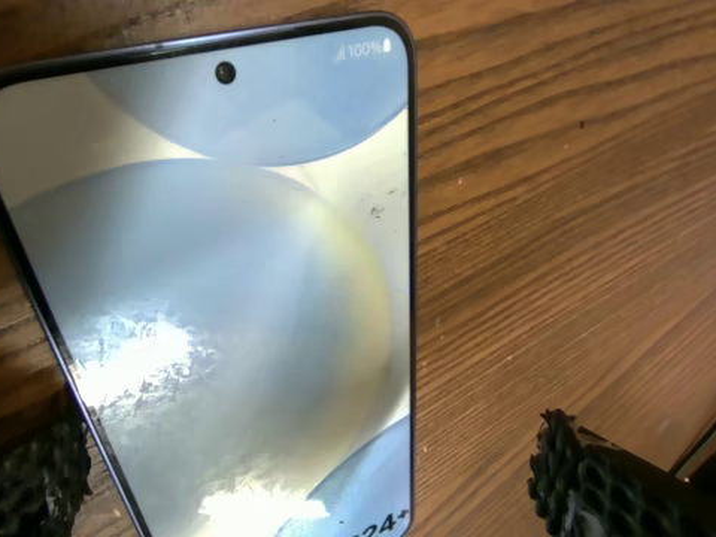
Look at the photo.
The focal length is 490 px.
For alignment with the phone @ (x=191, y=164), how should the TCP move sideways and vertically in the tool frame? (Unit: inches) 1 to the left / 2 up
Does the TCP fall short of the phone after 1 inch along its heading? no
